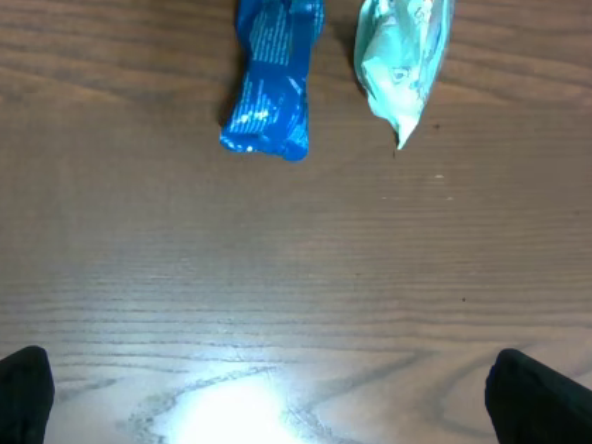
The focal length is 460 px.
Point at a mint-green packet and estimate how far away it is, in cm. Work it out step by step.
Pixel: (409, 2)
Opposite edges: (356, 42), (443, 58)
Span in pixels = sqrt((443 - 356)**2 + (58 - 42)**2) = 88 px
True span ~ 5.8 cm
Depth = focal length * true span / span in pixels = 460 * 5.8 / 88 = 30.3 cm
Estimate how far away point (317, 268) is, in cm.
31.8
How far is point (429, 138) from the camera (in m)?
0.326
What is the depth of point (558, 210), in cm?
34.3
